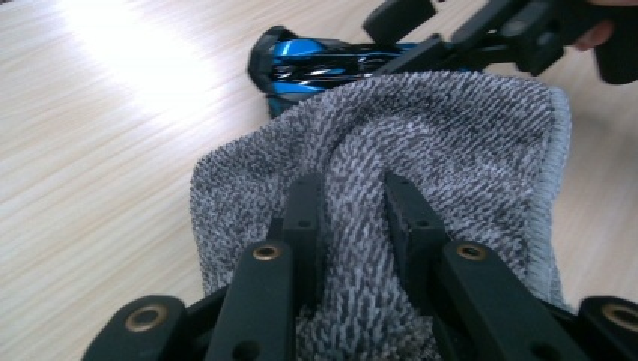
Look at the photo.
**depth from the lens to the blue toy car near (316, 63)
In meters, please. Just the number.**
0.190

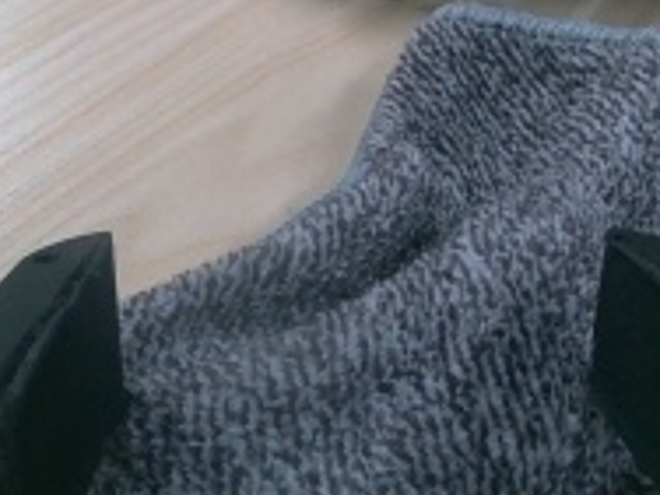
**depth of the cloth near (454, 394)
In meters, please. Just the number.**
0.106

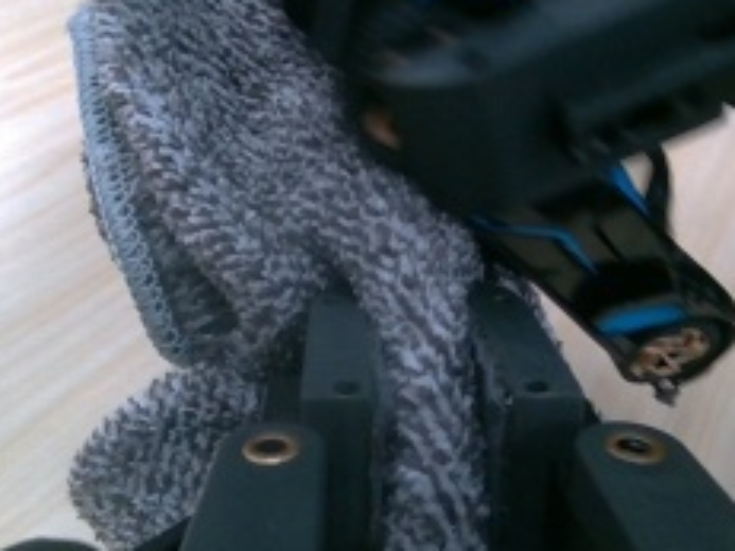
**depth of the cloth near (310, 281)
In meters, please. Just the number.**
0.097

